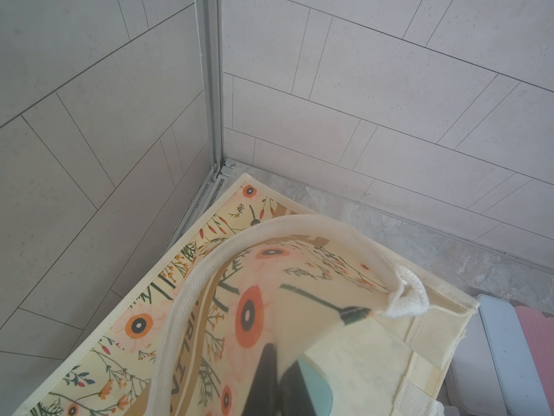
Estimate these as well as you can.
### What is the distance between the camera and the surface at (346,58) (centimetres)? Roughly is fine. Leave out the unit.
39

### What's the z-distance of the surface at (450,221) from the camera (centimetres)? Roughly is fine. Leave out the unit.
59

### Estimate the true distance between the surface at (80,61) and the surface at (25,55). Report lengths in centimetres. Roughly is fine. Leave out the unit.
5

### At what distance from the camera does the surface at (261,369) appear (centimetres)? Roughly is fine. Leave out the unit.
8

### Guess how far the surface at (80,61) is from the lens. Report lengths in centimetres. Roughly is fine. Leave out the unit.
23

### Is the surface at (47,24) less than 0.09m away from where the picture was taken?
No

